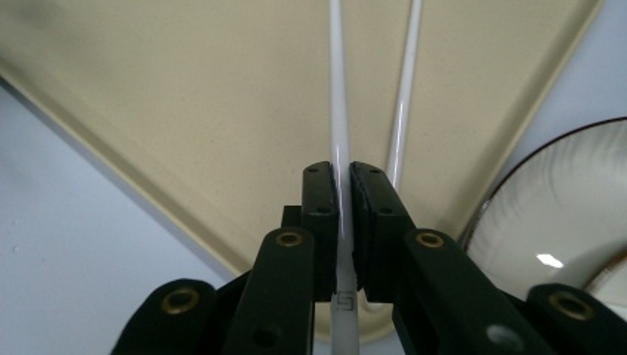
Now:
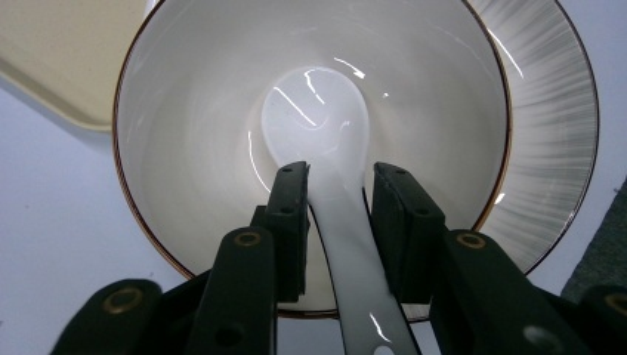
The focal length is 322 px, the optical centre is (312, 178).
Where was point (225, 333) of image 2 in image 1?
on the gripper
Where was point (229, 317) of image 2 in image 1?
on the gripper
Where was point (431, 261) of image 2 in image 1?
on the gripper
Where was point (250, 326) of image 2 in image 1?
on the gripper
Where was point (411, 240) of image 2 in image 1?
on the gripper
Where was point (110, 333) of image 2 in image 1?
on the gripper
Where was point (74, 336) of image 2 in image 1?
on the gripper
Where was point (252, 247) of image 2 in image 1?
on the gripper
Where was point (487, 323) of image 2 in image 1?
on the gripper
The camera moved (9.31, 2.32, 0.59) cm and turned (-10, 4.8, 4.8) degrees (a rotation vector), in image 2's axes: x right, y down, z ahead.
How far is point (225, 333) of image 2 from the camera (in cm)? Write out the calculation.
In image 1: it moves with the camera, so can't triangulate
Depth ≈ 5.0 cm
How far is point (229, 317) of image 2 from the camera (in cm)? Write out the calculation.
In image 1: it moves with the camera, so can't triangulate
Depth ≈ 5.2 cm
